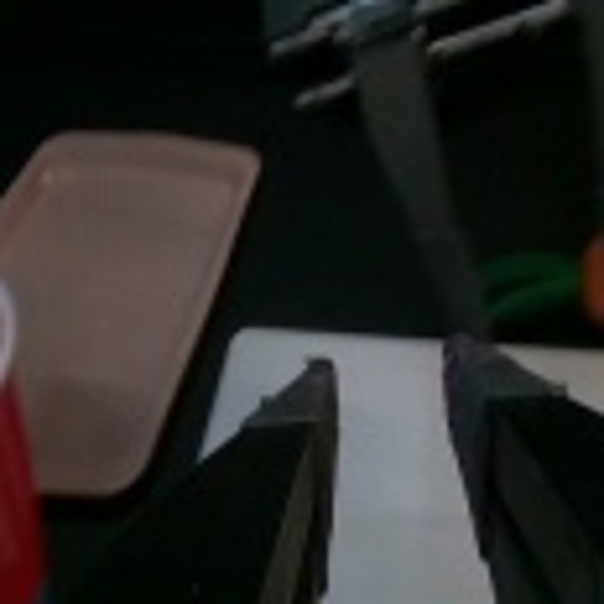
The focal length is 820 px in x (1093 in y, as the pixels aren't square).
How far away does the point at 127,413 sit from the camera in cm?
39.4

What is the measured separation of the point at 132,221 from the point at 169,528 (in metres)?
0.412

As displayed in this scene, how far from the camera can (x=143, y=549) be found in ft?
0.285

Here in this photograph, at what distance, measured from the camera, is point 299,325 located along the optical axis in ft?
1.381

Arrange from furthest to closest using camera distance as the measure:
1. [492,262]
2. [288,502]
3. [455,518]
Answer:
[492,262] > [455,518] > [288,502]

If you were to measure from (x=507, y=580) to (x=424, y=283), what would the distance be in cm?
31.4

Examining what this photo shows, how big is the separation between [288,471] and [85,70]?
0.553 m

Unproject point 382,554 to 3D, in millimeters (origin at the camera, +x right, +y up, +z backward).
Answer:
(33, -76, -330)

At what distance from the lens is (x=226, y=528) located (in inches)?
3.54

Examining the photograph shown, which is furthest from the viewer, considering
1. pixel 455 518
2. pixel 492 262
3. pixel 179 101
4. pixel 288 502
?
pixel 179 101

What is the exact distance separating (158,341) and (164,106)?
0.610 ft

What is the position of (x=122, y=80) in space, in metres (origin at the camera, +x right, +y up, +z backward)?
(-0.128, 0.119, -0.594)

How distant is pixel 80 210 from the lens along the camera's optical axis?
0.501 m

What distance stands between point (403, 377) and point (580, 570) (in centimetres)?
30.1

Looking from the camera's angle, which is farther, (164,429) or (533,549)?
(164,429)

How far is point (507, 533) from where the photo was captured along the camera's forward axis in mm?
119

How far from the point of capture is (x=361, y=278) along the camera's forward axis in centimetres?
43.8

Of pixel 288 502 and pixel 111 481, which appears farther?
pixel 111 481

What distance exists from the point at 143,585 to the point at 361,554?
0.849ft

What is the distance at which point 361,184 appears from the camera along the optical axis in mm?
490

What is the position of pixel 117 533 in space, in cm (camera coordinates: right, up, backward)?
(-7.7, -7.3, -35.5)

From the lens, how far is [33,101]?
589mm
